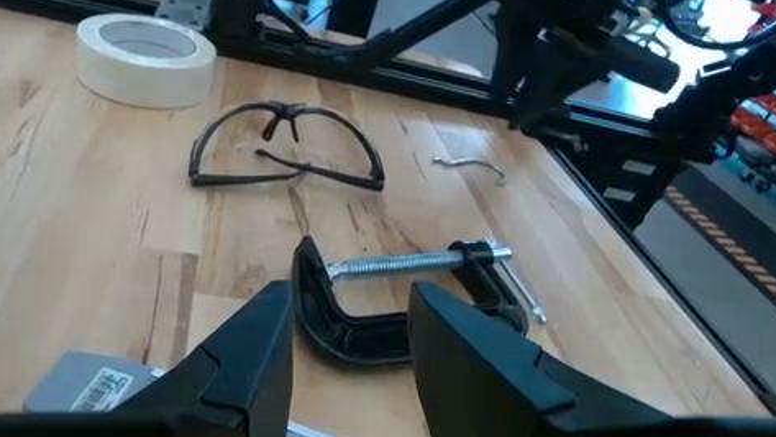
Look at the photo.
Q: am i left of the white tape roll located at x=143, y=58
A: No.
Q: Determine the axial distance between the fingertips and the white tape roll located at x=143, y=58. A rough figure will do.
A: About 34 cm.
